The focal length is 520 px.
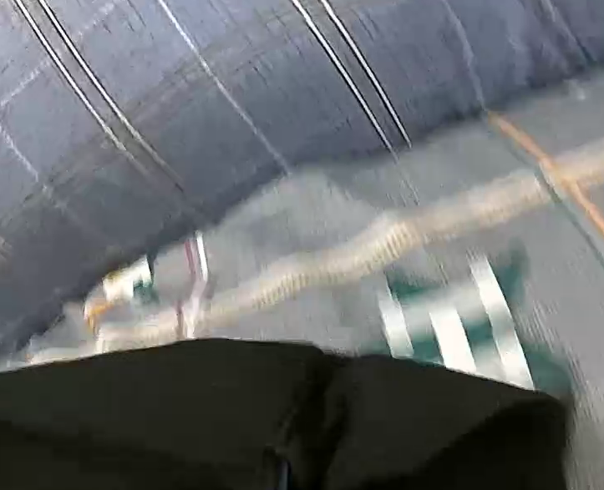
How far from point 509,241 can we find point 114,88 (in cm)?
27.5

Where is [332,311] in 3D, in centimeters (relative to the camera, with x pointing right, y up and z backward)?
(1.5, -3.4, -26.1)

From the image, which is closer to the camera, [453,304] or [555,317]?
[555,317]

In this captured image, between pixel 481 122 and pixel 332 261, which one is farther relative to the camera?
pixel 481 122

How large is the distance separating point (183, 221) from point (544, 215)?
0.266 metres

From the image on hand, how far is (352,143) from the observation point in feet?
1.207

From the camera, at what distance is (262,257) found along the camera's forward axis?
0.327 metres

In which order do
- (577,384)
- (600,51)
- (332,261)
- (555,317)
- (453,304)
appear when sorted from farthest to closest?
(600,51)
(332,261)
(453,304)
(555,317)
(577,384)

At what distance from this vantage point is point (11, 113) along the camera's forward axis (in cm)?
34.1

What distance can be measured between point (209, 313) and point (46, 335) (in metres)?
0.200

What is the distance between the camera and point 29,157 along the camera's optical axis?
1.172 ft

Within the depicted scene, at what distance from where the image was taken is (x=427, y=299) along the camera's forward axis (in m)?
0.236

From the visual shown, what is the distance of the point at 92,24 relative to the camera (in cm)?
31.5

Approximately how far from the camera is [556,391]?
0.595ft

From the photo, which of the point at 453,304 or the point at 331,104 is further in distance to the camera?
the point at 331,104

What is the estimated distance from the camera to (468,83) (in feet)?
1.135

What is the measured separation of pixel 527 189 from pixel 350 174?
120mm

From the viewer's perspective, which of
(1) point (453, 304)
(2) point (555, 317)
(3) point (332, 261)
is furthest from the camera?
(3) point (332, 261)

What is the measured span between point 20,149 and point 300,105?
0.216 meters

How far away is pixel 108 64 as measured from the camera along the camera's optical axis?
0.329 m

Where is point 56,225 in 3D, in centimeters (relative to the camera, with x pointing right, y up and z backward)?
(-20.0, 2.1, -38.8)

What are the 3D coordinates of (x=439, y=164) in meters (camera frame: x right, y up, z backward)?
(0.085, 0.052, -0.314)

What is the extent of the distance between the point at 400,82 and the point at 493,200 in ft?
0.404
